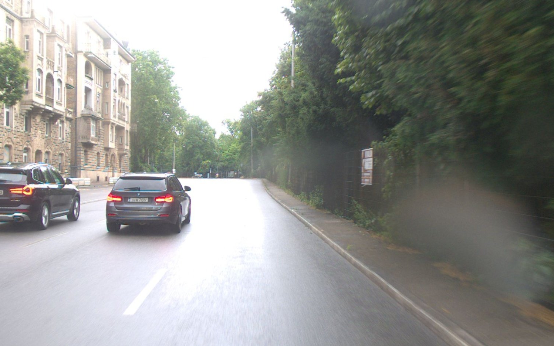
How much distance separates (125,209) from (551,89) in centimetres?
1061

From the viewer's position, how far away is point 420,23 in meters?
7.57

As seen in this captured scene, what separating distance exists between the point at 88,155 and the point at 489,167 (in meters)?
69.8

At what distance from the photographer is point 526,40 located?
4292 millimetres

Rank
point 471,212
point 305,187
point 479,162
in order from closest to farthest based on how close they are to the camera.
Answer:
1. point 479,162
2. point 471,212
3. point 305,187

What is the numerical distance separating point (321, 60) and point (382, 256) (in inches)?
295

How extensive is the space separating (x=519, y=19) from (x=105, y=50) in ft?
261

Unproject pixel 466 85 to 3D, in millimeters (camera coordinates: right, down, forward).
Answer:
(1822, -805, 5790)

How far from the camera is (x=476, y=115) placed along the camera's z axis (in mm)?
5853

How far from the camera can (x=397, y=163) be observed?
40.7ft

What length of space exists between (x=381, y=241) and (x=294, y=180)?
2650cm

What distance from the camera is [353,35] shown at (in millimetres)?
10493

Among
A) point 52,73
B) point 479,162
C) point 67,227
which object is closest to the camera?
point 479,162

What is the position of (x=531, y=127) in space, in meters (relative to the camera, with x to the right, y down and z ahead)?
(2.19, -0.38, 5.21)

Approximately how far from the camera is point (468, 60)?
5.40 meters

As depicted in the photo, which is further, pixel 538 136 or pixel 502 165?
pixel 502 165

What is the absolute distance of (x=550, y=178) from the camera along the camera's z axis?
5.77 metres

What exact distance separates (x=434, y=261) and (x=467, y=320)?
3.51 meters

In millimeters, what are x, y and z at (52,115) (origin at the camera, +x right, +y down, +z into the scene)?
(-21536, -5290, 56691)

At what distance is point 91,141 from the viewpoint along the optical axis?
6915cm

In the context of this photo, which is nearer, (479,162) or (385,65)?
(479,162)

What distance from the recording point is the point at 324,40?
1669 cm

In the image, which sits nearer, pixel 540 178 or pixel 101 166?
pixel 540 178
